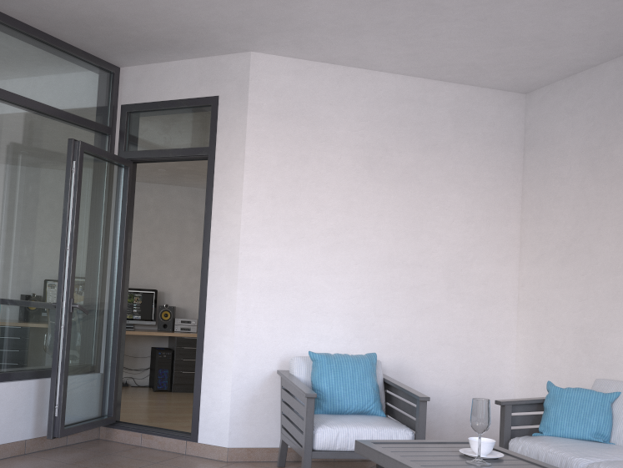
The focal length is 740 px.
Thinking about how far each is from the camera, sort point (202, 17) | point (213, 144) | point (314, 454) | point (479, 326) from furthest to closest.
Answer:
point (479, 326)
point (213, 144)
point (202, 17)
point (314, 454)

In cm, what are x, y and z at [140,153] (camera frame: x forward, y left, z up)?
(564, 131, 62)

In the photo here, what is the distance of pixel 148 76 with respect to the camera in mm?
5683

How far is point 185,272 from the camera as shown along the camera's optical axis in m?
9.89

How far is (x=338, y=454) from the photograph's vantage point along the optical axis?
4.45 meters

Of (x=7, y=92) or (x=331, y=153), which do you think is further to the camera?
(x=331, y=153)

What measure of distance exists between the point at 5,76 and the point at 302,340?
2.70m

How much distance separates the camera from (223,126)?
534 cm

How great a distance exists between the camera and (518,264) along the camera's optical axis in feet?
19.6

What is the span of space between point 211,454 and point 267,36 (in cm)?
290

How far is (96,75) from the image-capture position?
5593mm

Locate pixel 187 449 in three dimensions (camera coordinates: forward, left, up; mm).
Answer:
(5193, 887, -1537)

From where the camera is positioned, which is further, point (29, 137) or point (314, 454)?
point (29, 137)

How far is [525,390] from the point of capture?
576 centimetres

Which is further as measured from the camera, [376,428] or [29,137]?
[29,137]

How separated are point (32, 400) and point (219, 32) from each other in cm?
280

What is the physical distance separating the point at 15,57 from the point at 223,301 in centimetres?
216

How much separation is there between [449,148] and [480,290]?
1126 mm

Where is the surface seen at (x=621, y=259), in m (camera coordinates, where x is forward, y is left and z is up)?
(4.95, -2.02, -0.17)

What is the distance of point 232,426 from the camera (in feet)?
16.7

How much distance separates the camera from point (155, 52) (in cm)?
542

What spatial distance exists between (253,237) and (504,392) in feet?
7.73

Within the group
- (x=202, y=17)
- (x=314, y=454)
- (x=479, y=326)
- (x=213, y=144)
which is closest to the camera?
(x=314, y=454)
